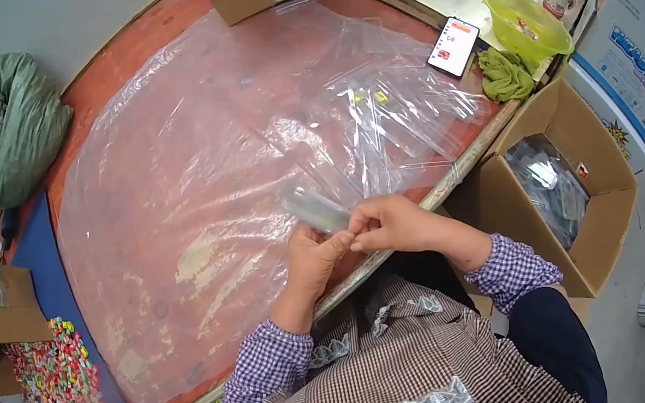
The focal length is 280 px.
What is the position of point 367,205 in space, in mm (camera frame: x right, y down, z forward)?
(53, 5, 327)

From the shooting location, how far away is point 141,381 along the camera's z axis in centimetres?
38.5

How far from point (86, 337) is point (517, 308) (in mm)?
842

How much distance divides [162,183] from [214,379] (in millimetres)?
382

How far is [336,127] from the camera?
46.2 centimetres

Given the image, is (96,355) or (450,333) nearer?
(450,333)

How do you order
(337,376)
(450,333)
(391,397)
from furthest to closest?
(337,376) → (450,333) → (391,397)

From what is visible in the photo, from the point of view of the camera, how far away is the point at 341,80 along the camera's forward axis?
1.562 feet

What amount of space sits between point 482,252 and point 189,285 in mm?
453

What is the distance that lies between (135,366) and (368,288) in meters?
0.512

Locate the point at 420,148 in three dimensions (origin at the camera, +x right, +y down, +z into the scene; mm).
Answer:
(158, -87, 430)

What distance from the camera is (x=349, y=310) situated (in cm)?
49.0

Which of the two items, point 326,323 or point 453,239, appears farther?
point 326,323

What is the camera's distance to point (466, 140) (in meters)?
0.421

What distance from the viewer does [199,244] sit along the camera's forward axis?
1.466ft

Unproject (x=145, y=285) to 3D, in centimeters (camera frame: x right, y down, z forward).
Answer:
(-33.7, 15.6, 44.0)

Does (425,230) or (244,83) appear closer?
(425,230)

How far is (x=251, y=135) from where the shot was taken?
484 millimetres

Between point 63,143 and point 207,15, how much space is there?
60.7 centimetres

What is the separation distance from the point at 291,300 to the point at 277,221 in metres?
0.143

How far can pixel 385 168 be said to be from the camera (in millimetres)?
431

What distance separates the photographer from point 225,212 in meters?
0.456

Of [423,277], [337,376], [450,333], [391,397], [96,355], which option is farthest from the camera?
[423,277]
